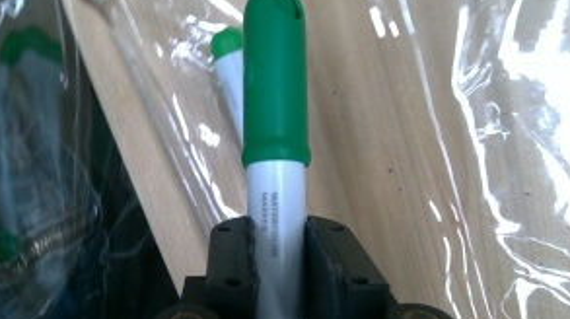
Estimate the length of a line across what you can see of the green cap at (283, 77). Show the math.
Physical size ≈ 1.7 cm
Edge pixels: (244, 77), (306, 77)
Size in the image = 306 − 244 = 62 px
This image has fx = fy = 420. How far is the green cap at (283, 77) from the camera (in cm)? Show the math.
Depth = focal length × physical size ÷ size in the image = 420 × 1.7 ÷ 62 = 11.5 cm
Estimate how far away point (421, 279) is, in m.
0.17
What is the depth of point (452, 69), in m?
0.15
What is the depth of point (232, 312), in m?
0.08
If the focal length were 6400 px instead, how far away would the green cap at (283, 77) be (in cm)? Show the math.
Depth = focal length × physical size ÷ size in the image = 6400 × 1.7 ÷ 62 = 175.5 cm
